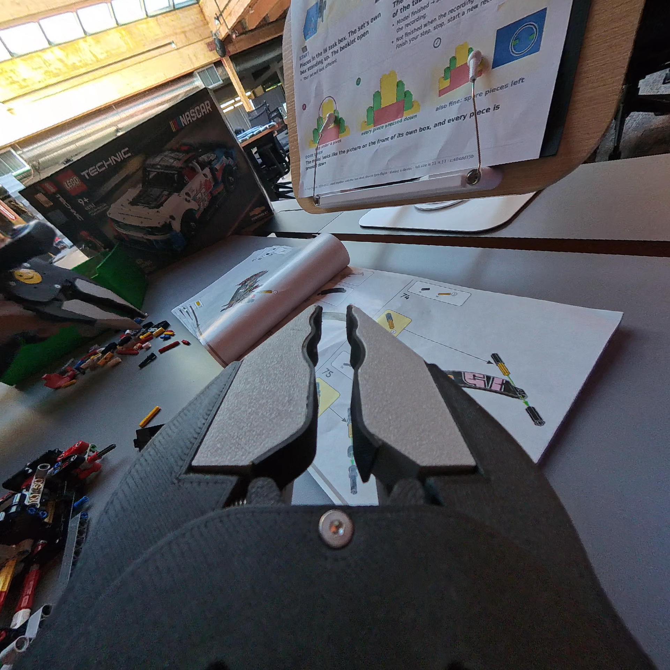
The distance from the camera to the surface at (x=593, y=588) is 4.6 cm.
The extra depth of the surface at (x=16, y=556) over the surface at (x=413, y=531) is 14.7 cm.
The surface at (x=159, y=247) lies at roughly 71.3 cm from the camera.
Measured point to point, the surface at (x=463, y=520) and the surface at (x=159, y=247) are 85.1 cm apart.
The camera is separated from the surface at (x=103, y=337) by 53.6 cm.
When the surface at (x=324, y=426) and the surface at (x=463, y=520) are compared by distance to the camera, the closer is the surface at (x=463, y=520).
